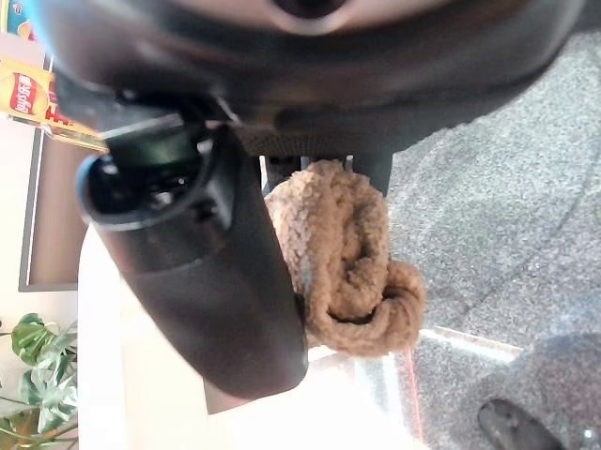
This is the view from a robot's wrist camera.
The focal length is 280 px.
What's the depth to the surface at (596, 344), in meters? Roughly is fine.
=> 0.33 meters
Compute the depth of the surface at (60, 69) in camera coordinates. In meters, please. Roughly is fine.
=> 0.05 meters
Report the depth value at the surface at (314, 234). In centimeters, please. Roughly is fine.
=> 7 centimeters
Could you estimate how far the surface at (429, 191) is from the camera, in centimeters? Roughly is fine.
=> 50 centimeters
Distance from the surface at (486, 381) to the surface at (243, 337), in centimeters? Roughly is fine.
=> 48 centimeters
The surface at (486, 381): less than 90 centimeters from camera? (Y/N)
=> Y
